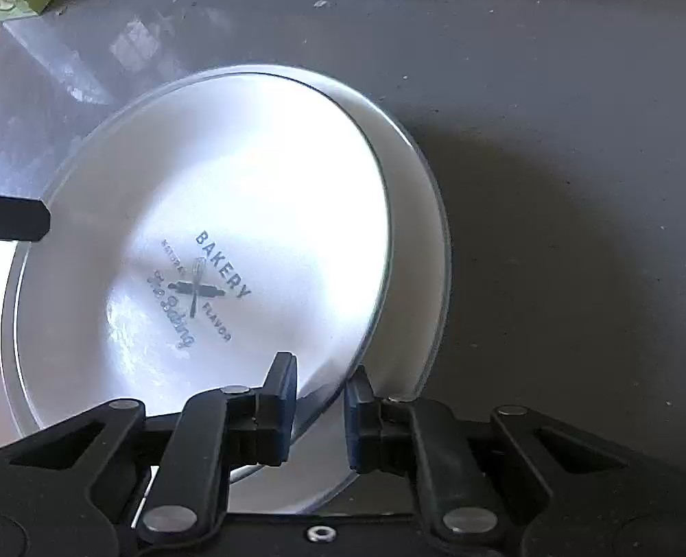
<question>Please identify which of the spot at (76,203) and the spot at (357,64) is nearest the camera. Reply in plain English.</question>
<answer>The spot at (76,203) is in front.</answer>
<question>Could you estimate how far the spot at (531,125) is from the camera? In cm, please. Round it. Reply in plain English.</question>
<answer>Close to 22 centimeters.</answer>
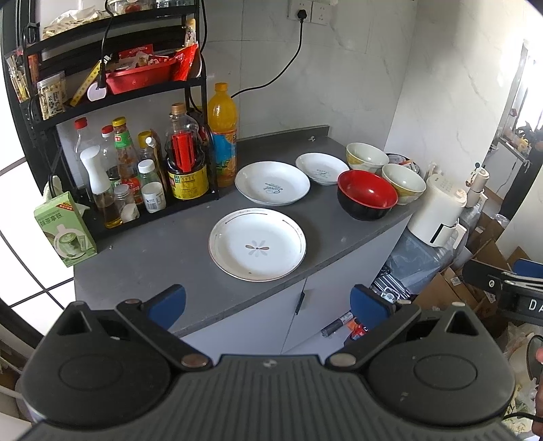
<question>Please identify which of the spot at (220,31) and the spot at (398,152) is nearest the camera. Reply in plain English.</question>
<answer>The spot at (220,31) is in front.</answer>
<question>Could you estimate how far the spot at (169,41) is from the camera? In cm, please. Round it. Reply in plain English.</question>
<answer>Close to 47 centimeters.</answer>
